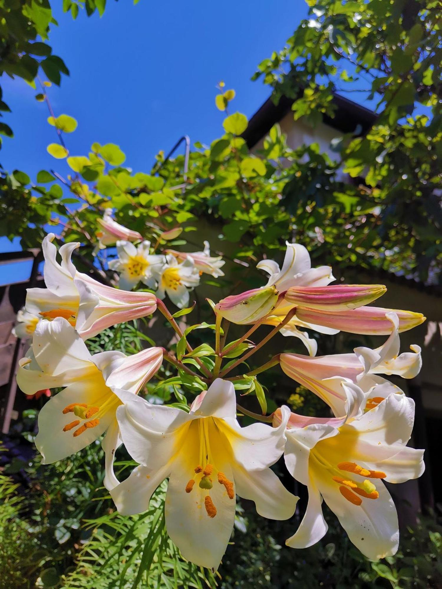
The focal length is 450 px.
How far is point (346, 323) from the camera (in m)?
0.438
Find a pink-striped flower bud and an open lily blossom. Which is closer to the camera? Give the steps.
Pink-striped flower bud: pixel (361, 319), depth ≈ 43.1 cm
Open lily blossom: pixel (201, 468), depth ≈ 39.0 cm
Depths: 39.0 < 43.1
Closer to the camera: open lily blossom
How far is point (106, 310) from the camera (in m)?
0.443
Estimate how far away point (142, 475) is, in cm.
36.1
